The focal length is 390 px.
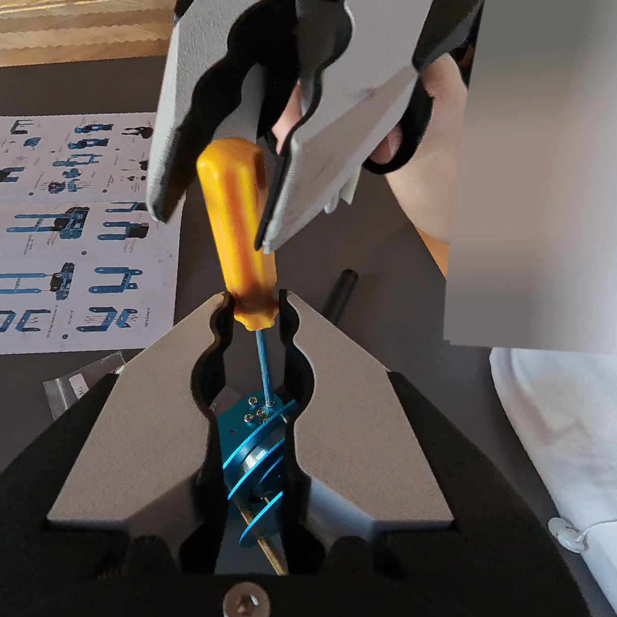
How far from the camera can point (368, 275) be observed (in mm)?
404

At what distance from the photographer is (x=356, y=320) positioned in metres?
0.367

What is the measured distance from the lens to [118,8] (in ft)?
13.247

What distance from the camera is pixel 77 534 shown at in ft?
0.184

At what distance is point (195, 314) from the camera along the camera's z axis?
0.377 feet

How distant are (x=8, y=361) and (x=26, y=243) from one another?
13.6 cm

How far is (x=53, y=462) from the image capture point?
6.7 cm

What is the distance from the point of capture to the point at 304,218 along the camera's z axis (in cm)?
10.7

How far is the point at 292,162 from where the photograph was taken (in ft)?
0.332

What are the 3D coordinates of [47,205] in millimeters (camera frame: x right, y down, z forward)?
(-291, -114, 414)

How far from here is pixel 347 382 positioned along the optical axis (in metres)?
0.093

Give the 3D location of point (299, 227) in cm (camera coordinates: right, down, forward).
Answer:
(-0.3, -2.1, 10.8)

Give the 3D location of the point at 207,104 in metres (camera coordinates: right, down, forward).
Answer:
(-0.030, -0.058, 0.114)
